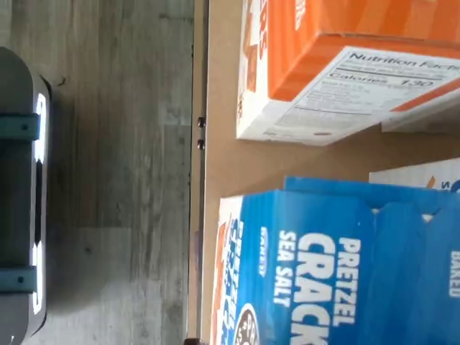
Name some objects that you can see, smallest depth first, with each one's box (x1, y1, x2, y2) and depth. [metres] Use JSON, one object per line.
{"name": "orange cracker box", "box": [236, 0, 460, 145], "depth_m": 0.167}
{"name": "white box", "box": [369, 158, 460, 191], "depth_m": 0.249}

